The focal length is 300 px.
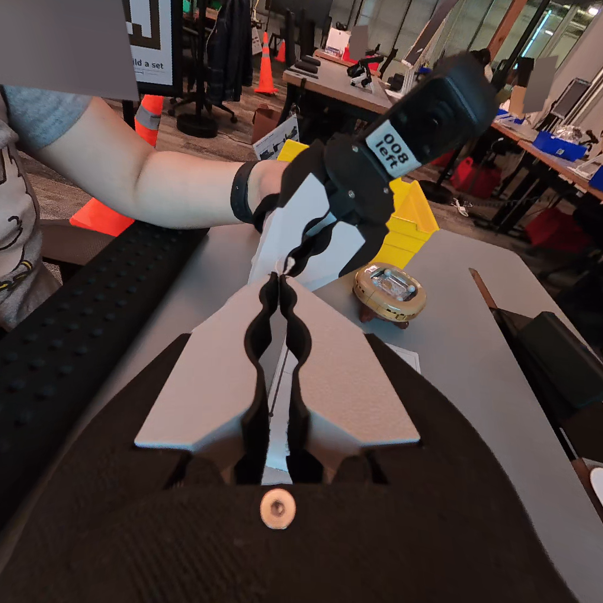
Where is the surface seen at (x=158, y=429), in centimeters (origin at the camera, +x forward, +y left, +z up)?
(6.5, 3.2, -2.8)

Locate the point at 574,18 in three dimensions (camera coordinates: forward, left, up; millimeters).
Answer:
(5212, -4480, 4676)

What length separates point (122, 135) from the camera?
356mm

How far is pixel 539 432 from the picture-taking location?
377 mm

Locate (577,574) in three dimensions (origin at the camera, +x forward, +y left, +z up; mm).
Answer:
(274, -236, -234)

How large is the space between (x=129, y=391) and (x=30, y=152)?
0.42 m

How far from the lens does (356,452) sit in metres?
0.07

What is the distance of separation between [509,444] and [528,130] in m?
3.79

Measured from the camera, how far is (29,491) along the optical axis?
0.20 metres

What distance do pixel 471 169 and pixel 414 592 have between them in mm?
4157

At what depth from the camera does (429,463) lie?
2.46 inches

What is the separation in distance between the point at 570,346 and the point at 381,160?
397mm

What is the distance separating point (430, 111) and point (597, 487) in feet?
1.39

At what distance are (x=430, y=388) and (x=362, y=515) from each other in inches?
1.53

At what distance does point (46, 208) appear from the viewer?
4.732 ft

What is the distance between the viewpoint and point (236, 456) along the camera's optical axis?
0.239 ft

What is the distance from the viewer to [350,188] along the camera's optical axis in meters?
0.22

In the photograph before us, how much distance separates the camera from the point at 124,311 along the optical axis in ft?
0.98
